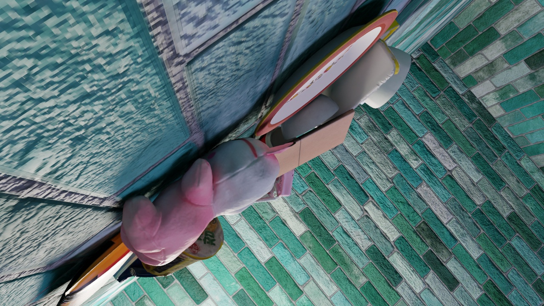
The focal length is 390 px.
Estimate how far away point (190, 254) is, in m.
0.54
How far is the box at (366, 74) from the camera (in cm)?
65.9
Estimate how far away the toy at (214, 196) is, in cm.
46.7
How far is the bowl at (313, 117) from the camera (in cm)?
65.3
